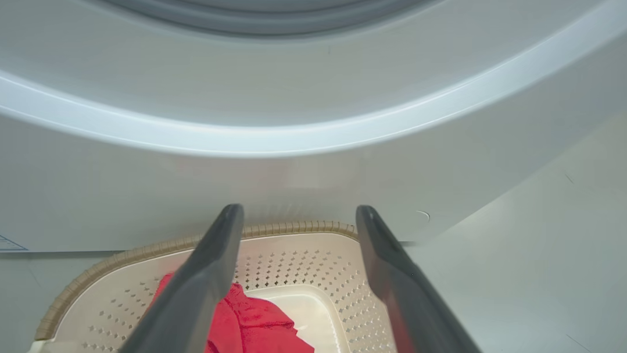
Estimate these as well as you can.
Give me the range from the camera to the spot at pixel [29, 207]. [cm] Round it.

About 22 cm

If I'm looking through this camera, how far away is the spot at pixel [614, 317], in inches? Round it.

About 17 in

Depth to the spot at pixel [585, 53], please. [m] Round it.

About 0.16 m

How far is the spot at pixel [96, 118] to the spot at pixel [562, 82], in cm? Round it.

About 28 cm

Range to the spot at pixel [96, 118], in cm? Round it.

About 16 cm

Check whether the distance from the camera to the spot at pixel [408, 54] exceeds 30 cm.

No

